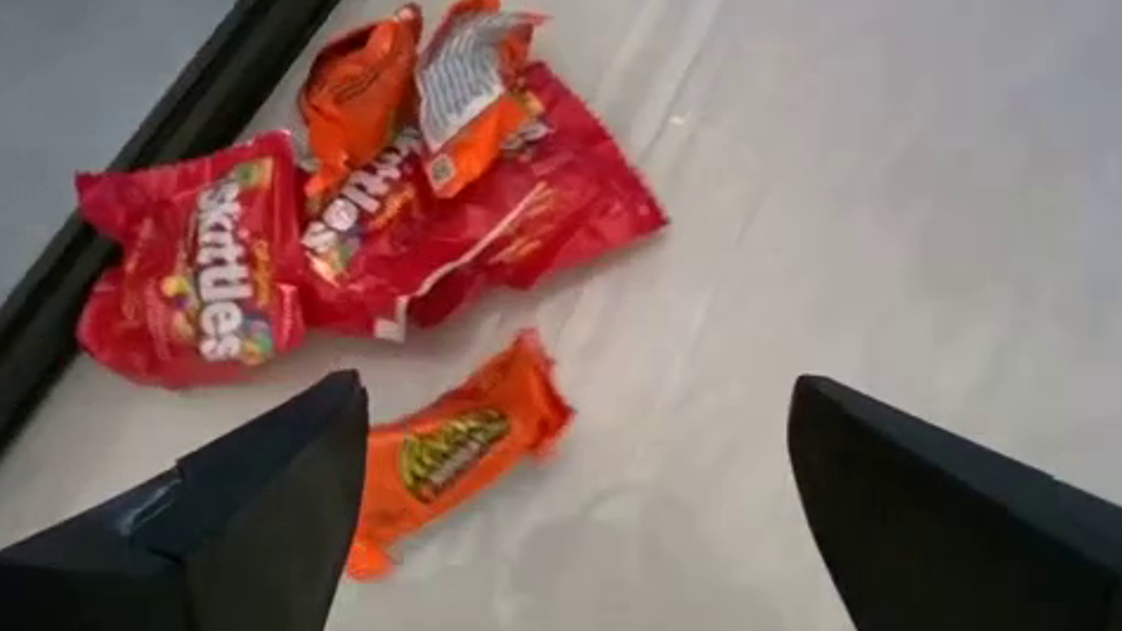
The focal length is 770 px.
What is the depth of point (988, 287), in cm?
21.7
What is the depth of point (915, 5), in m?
0.253
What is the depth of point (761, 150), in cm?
23.9
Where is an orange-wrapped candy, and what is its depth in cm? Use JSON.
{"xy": [497, 421], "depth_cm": 18.9}
